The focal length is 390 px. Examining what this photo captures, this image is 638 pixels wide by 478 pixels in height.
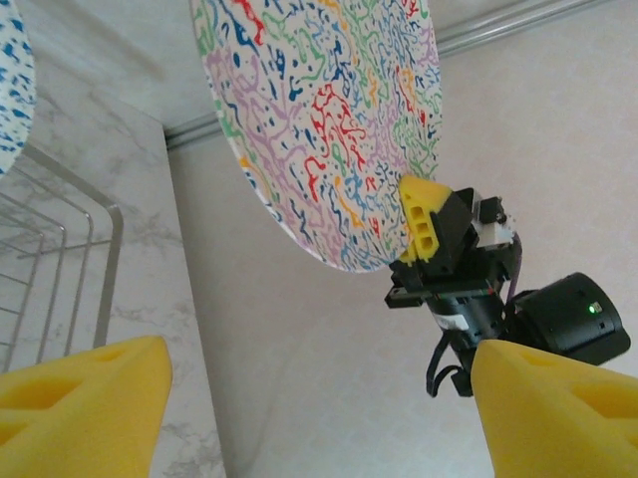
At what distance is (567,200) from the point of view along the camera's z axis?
1.961 ft

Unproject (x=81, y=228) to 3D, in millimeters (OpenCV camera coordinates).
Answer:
(-300, -11, 490)

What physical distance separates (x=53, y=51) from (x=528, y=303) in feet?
2.009

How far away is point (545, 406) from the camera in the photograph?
6.5 centimetres

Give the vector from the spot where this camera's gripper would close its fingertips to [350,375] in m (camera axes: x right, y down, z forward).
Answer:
(0.054, 0.206, 0.566)

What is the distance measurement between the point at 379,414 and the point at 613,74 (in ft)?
2.134

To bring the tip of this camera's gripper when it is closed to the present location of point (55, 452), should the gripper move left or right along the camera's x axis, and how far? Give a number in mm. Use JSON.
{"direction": "left", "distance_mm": 40}

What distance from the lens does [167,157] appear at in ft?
2.368

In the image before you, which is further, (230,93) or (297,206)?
(297,206)

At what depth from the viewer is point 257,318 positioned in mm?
711

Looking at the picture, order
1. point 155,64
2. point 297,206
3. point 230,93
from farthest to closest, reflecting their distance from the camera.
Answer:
point 155,64, point 297,206, point 230,93

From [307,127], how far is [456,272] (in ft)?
0.529

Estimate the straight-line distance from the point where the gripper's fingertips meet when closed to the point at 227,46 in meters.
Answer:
0.130

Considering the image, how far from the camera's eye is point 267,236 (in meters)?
0.719

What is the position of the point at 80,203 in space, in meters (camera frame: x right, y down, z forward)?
(-0.306, -0.043, 0.498)

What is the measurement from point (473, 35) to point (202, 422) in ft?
2.511

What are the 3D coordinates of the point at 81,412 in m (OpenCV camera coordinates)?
(-0.038, 0.028, 0.062)

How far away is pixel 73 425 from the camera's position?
2.38 inches

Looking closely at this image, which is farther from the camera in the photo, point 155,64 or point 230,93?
point 155,64

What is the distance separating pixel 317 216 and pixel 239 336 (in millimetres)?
563

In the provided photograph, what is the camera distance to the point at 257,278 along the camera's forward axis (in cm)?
71.7

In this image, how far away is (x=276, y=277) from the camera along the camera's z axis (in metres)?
0.708

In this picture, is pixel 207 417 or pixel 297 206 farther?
pixel 207 417

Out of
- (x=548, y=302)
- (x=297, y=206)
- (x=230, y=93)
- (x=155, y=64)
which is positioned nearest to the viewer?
(x=230, y=93)

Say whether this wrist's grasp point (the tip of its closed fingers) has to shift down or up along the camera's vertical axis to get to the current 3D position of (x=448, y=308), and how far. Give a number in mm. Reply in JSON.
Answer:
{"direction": "down", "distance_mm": 26}

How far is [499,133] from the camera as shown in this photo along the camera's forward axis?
630mm

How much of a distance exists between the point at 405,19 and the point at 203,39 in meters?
0.212
